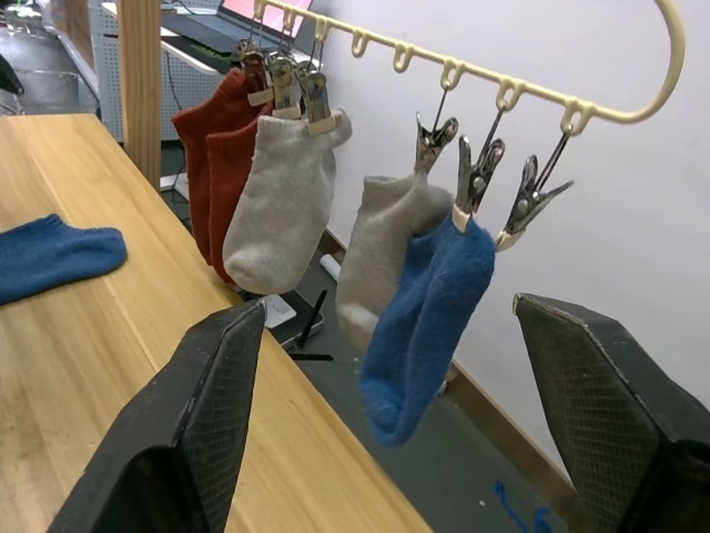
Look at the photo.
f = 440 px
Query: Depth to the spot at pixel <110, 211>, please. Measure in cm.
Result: approx. 49.5 cm
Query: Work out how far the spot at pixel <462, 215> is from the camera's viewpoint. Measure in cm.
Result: approx. 26.0 cm
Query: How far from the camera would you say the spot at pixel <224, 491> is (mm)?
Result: approx. 75 mm
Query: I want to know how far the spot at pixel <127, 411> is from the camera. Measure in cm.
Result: approx. 6.5 cm
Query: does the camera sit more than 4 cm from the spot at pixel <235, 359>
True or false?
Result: true
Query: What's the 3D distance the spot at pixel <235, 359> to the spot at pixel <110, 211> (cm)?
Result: approx. 49.2 cm
